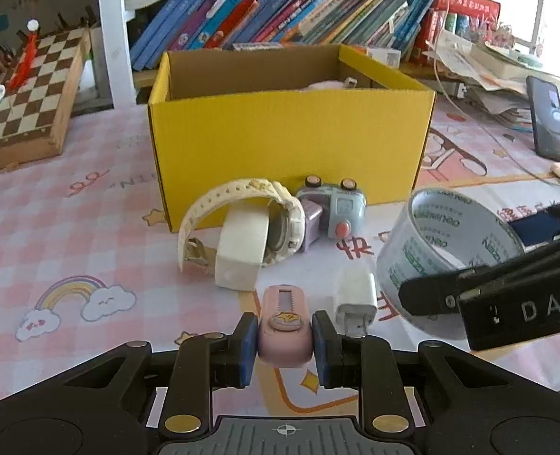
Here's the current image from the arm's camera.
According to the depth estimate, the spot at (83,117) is 53.0 centimeters from the camera.
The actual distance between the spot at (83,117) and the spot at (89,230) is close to 34.1 centimeters.
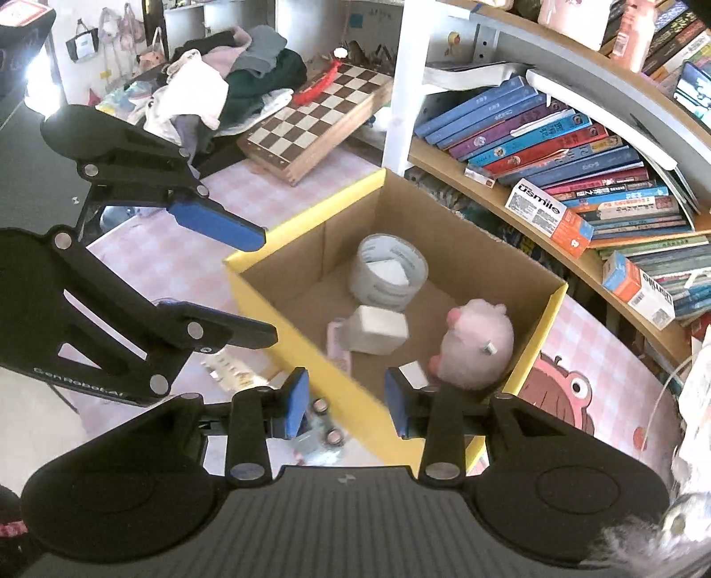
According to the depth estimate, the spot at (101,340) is 8.7 centimeters from the camera.
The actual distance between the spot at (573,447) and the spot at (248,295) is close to 23.9 centimeters.
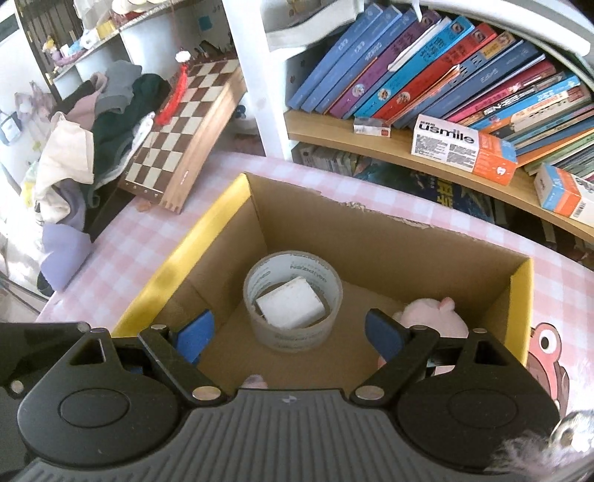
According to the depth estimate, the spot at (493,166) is 26.4 centimeters from the camera.
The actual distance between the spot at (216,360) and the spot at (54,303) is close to 32.8 centimeters.
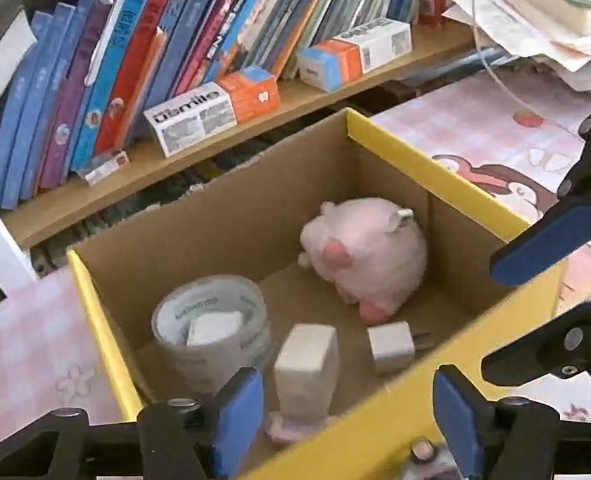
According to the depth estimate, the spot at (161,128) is 53.2 centimeters from the camera.
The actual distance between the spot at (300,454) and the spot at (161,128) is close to 40.8 centimeters.
